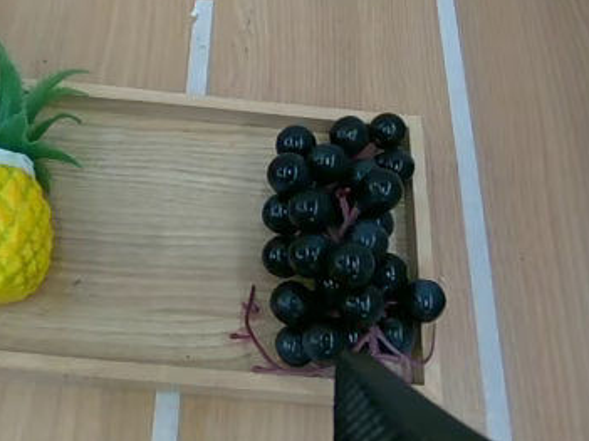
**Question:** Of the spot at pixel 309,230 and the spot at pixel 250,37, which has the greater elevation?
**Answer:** spot at pixel 309,230

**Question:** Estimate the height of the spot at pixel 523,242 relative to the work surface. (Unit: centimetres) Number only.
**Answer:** 0.0

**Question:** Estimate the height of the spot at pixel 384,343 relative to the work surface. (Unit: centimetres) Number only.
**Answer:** 3.6

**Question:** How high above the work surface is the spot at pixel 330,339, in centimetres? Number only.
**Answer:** 4.7

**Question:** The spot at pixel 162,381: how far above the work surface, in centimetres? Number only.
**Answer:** 2.1

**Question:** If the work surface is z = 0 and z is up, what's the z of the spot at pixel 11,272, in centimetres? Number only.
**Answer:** 5.7

